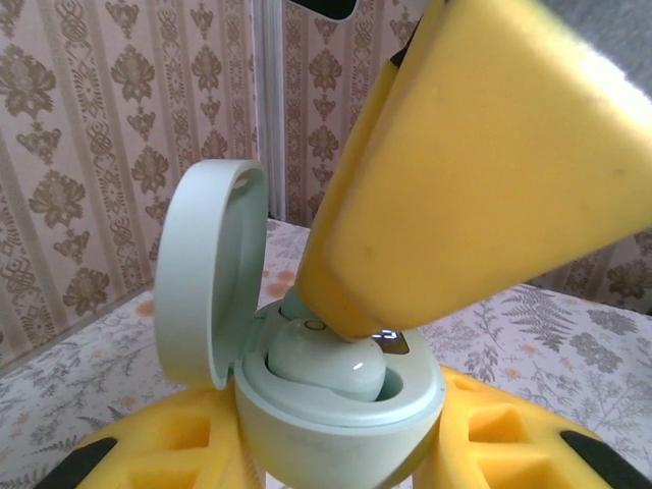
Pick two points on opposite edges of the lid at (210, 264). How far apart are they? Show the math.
Physical size ≈ 3.6 cm
Edges: (193, 385), (225, 160)
Apparent size = √((225 - 193)² + (385 - 160)²) = 227 px
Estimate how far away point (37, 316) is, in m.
0.498
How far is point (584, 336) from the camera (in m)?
0.531
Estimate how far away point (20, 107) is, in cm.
43.0
